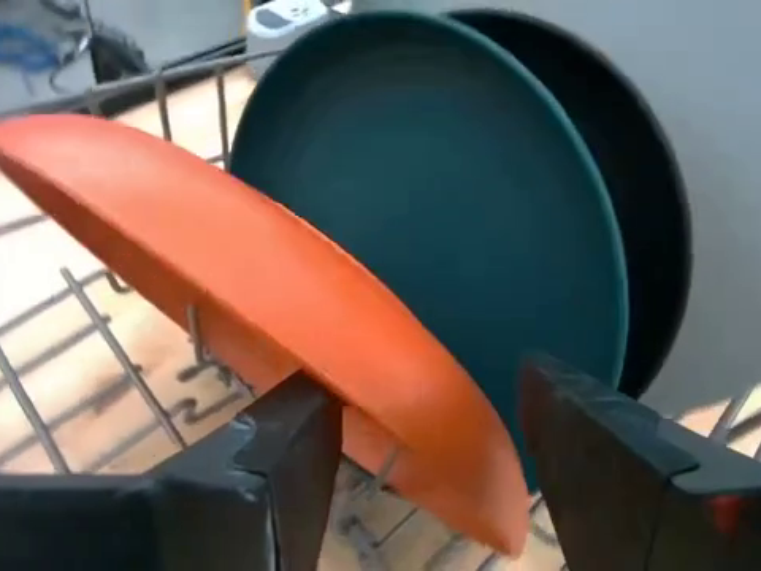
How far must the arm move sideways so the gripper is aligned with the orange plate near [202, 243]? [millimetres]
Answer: Left: 43 mm
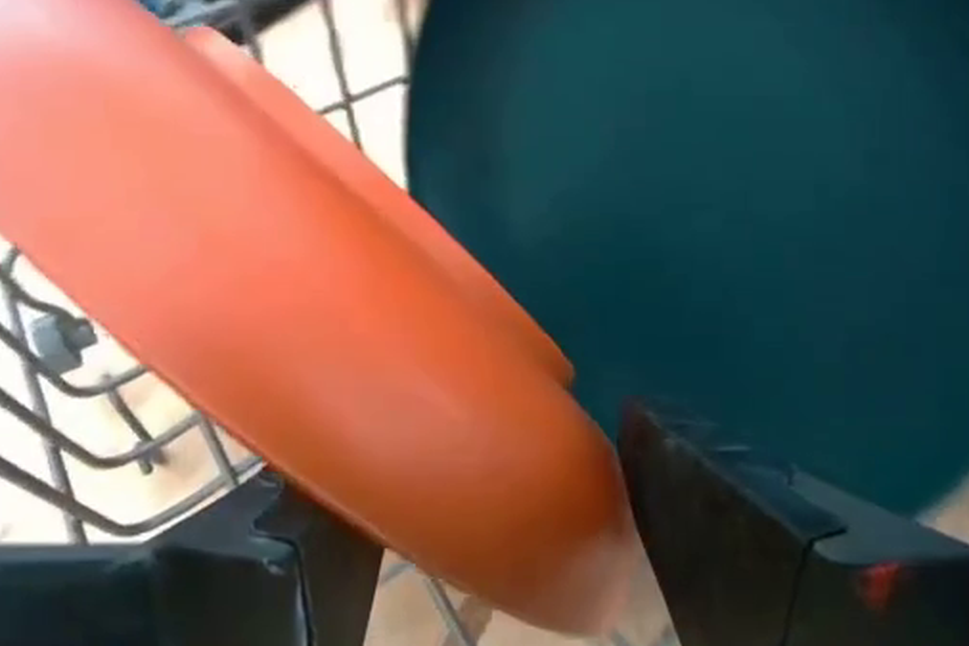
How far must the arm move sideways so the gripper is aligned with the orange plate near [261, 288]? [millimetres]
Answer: Left: 30 mm
